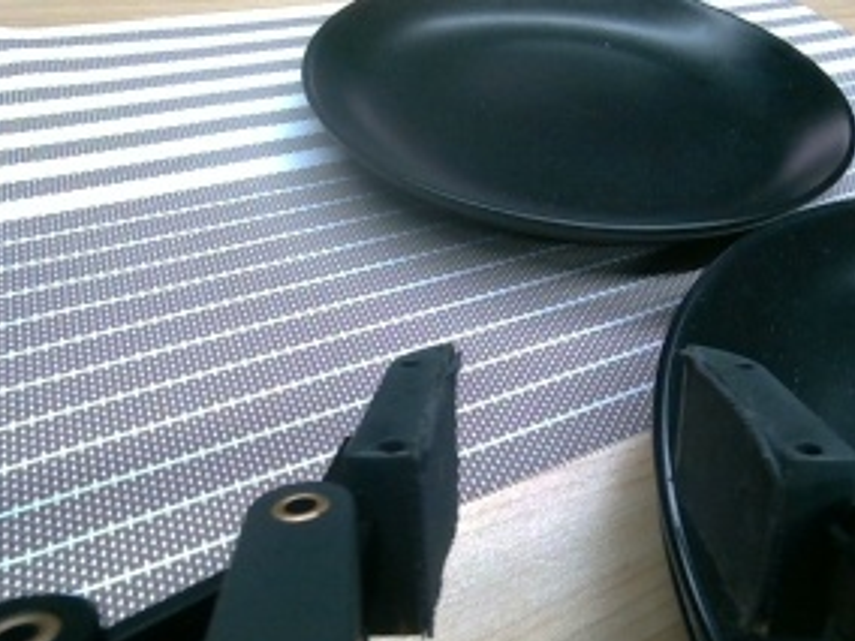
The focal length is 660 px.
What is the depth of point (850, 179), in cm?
27.2
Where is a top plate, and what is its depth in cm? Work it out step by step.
Location: (600, 121)
Endpoints: (323, 121), (853, 121)
Size in the image = 853 - 323 = 530 px
Real size ≈ 19.7 cm
Distance from the camera = focal length · real size / size in the image = 660 · 19.7 / 530 = 24.5 cm
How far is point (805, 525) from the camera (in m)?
0.07
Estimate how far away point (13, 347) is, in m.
0.17
